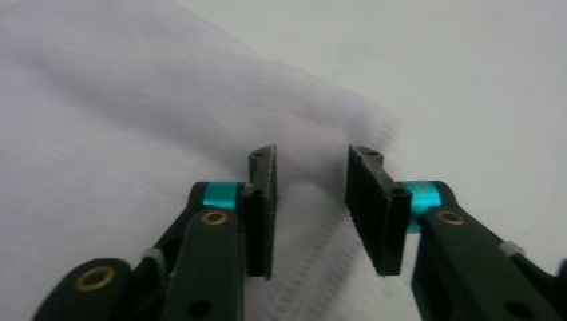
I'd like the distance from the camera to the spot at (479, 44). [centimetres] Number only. 18.5
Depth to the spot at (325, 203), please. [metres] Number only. 0.132
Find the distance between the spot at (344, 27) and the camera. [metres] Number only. 0.181
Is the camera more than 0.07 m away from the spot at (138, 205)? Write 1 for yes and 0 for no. 1
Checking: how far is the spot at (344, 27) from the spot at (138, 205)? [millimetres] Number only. 155
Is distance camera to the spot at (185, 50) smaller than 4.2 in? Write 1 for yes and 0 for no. 0
